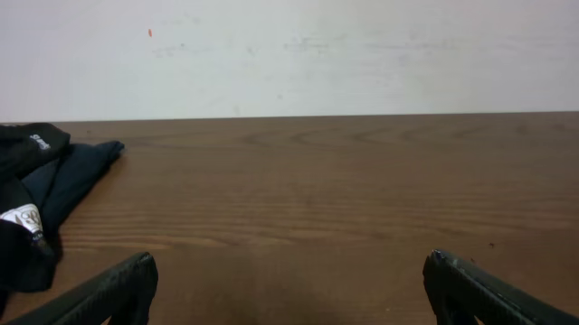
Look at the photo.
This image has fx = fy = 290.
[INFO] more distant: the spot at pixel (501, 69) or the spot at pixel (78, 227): the spot at pixel (501, 69)
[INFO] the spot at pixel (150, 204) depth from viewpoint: 0.380 m
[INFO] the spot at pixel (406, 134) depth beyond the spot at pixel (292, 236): 0.226 m
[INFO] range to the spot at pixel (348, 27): 0.543 m
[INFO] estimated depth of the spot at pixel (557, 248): 0.318 m
